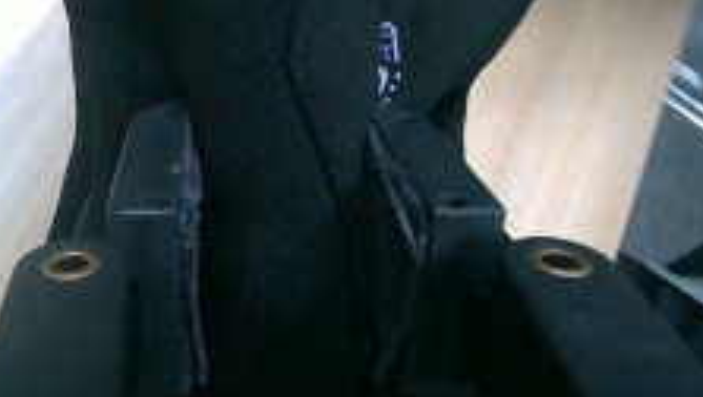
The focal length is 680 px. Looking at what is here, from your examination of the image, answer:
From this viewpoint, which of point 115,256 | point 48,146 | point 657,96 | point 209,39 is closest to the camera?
point 115,256

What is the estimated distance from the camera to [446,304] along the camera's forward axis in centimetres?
8.7

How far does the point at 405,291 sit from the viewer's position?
0.09 meters

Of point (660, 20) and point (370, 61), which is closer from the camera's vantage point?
point (370, 61)

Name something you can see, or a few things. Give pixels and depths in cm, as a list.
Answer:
- glove (269, 33): 9.4 cm

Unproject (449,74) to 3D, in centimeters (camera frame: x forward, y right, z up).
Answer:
(11.2, 1.5, 2.0)

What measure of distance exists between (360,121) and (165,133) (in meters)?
0.03

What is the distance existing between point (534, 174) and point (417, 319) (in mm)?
213

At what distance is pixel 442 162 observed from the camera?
9.3 centimetres

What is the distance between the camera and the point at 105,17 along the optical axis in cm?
10.0

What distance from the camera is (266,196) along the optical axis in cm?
9.6

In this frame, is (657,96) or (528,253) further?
(657,96)

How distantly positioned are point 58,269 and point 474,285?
0.05 m

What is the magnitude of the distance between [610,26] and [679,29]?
39mm

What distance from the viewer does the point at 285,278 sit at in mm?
96

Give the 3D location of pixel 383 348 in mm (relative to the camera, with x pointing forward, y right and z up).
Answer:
(96, 4, -20)

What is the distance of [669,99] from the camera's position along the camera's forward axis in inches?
48.76

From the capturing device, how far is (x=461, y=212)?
0.273ft
